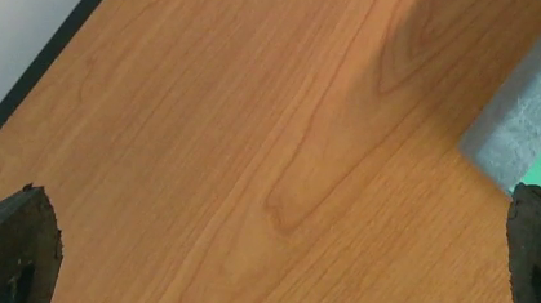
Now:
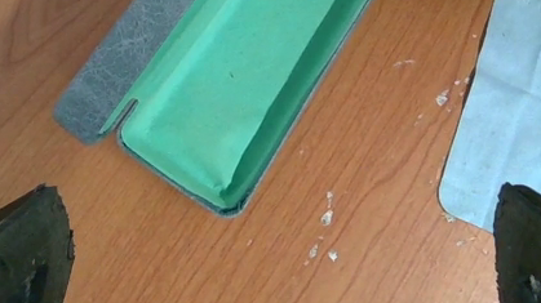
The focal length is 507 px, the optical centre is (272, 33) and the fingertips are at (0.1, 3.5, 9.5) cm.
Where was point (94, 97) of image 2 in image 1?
[517, 145]
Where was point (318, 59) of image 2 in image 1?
out of view
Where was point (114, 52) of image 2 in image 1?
[535, 103]
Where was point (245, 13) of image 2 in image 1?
out of view
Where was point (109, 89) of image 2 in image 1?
[531, 139]
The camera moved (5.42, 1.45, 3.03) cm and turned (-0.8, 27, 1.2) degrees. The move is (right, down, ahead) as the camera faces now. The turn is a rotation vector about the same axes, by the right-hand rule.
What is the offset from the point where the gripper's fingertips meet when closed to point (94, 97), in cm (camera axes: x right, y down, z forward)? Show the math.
In image 1: (517, 145)
Lens distortion: small
Corrected for the turn = (517, 145) rotated by (0.8, -27, -1.2) degrees = (263, 124)
Shift in x = 263 - 94 = 169 px
Pixels from centre = 263 - 272 = -9 px
Depth = (focal length * move right - pixels from centre * move ahead) / shift = (507 * 5.42 - (-9) * 3.03) / 169 = (2747.94 - (-27.27)) / 169 = 2775.21 / 169 = 16.4 cm
Right of the camera = (x - centre x) * depth / focal length = (94 - 272) * 16.4 / 507 = -5.8 cm
Down from the camera = (y - centre y) * depth / focal length = (97 - 33) * 16.4 / 507 = 2.1 cm
Offset = (right, down, depth) - fingertips = (-5.8, 2.1, 16.4) - (0.1, 3.5, 9.5) = (-5.9, -1.4, 6.9) cm
Between the fingers? no
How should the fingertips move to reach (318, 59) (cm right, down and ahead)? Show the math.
In image 1: out of view, so can't triangulate
Depth ≈ 24.4 cm
Right of the camera = (x - centre x) * depth / focal length = (318 - 272) * 24.4 / 507 = 2.2 cm
Down from the camera = (y - centre y) * depth / focal length = (59 - 33) * 24.4 / 507 = 1.3 cm
Offset = (right, down, depth) - fingertips = (2.2, 1.3, 24.4) - (0.1, 3.5, 9.5) = (2.1, -2.2, 14.9) cm
Between the fingers? no
